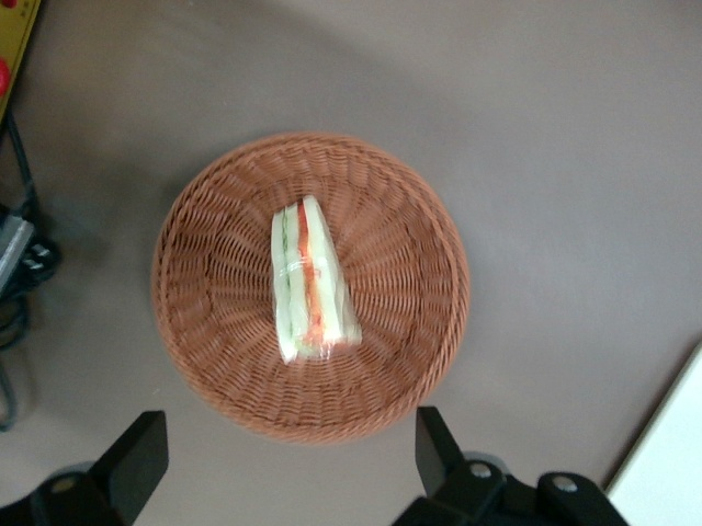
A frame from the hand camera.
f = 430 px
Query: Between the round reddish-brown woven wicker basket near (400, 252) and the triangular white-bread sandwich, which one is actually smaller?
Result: the triangular white-bread sandwich
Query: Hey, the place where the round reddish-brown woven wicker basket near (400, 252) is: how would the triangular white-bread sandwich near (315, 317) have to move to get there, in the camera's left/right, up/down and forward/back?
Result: right 7.6 centimeters; up 5.3 centimeters; forward 9.7 centimeters
